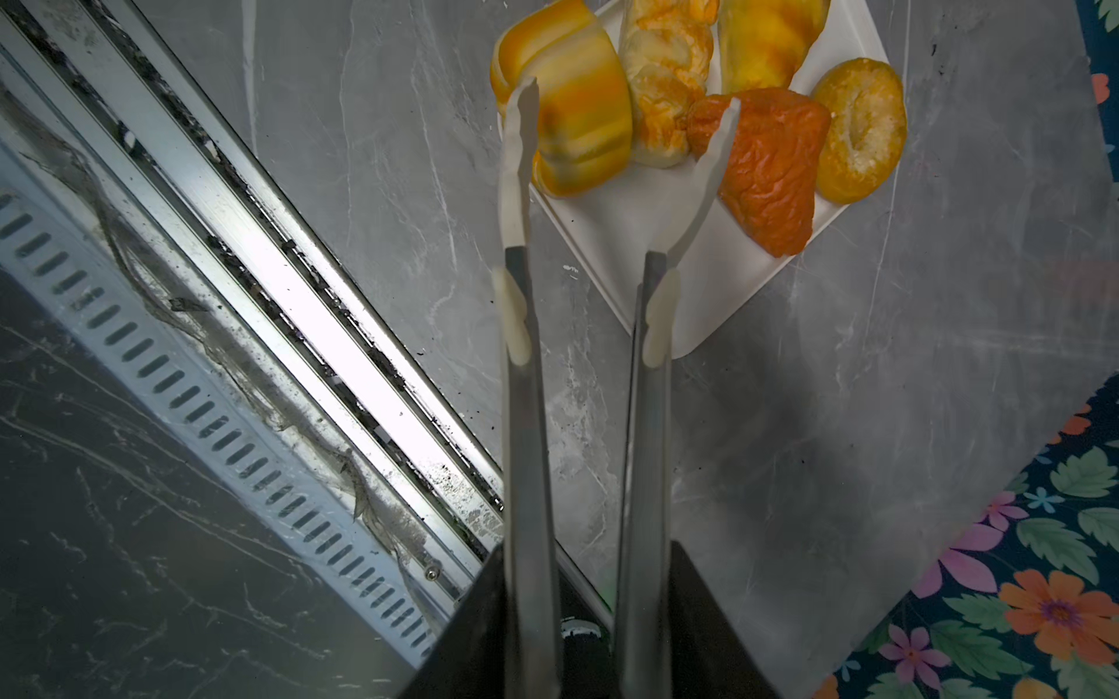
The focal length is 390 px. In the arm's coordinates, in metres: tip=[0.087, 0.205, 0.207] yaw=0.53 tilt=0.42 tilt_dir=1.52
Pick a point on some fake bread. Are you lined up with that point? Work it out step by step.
Fake bread: at (770, 169)
Going straight down, the gripper lands at: (581, 561)
Offset right in the picture ≈ 0.157 m
Offset up in the picture ≈ 0.131 m
Picture right, in the arm's axes = (cos(yaw), sin(yaw)) = (cos(0.53), sin(0.53)) = (0.863, 0.506)
Picture up, in the arm's axes = (-sin(yaw), cos(yaw)) = (-0.506, 0.863)
Move = offset right * picture right + offset up * picture up = 0.157 * (0.863, 0.506) + 0.131 * (-0.506, 0.863) = (0.069, 0.192) m
Target = tip + move = (0.087, 0.205) + (0.069, 0.192) = (0.156, 0.397) m
Length of the move = sqrt(0.069^2 + 0.192^2) = 0.204 m
Lined up (within 0.02 m)? 0.204 >= 0.02, so no
